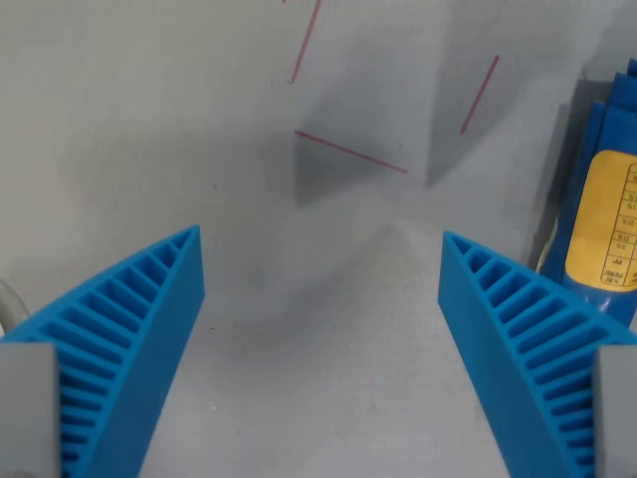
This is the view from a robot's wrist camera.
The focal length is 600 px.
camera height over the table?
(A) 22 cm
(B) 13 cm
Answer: (A)
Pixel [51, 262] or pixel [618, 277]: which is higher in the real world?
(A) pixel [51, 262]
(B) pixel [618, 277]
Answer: (B)
